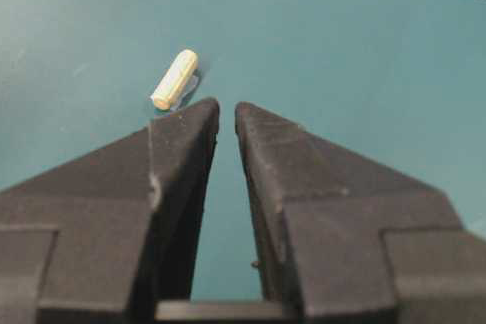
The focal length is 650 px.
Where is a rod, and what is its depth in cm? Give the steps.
Pixel: (175, 79)
Edge pixels: (164, 74), (193, 93)
Size in the image = √((193 − 164)² + (93 − 74)²) = 35 px
Real size ≈ 1.3 cm
Distance = focal length × real size / size in the image = 650 × 1.3 / 35 = 24.1 cm
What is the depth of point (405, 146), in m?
0.240
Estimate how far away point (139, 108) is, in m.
0.228
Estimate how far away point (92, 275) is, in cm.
7.8
